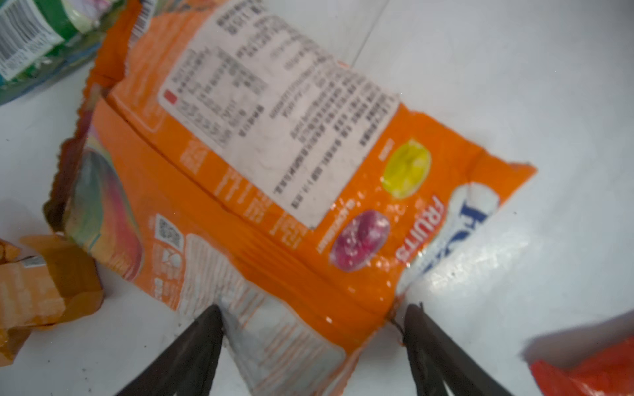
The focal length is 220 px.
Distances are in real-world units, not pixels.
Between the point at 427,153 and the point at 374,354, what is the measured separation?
0.287 ft

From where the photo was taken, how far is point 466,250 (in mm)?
93

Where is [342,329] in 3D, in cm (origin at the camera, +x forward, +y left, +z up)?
(6.7, -0.9, -3.9)

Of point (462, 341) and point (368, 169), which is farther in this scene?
point (462, 341)

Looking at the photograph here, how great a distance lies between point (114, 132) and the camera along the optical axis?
0.239ft

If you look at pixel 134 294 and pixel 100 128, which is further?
pixel 134 294

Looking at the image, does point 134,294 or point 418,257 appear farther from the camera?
point 134,294

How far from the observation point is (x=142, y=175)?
0.07m

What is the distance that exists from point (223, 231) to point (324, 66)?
0.06 m

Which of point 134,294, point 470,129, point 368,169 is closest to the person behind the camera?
point 368,169

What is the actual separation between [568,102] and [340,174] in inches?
3.79

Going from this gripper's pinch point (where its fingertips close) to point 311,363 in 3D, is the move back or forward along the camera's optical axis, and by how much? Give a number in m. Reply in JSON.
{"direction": "back", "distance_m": 0.024}

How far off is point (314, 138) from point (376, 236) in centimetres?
3.3

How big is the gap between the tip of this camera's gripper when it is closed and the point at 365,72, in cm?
10.1

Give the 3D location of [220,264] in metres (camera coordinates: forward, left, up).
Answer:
(0.073, 0.030, -0.022)

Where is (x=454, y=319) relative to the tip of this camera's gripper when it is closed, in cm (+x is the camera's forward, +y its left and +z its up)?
(0.1, -6.1, 0.0)

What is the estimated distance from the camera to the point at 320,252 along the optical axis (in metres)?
0.07

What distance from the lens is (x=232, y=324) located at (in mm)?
77

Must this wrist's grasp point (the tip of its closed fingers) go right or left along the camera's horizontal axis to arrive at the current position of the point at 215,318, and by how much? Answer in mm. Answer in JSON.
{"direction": "left", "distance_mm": 36}

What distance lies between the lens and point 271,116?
0.07 meters

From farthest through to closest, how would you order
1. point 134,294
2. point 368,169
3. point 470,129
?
1. point 134,294
2. point 470,129
3. point 368,169

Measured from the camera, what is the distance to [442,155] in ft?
0.22

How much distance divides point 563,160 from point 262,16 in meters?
0.12

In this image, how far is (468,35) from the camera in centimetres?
8.9

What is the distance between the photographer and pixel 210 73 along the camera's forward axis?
6.8cm

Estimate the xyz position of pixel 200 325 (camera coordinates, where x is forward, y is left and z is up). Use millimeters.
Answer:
(79, 40, -44)

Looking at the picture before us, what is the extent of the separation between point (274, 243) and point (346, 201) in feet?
0.08
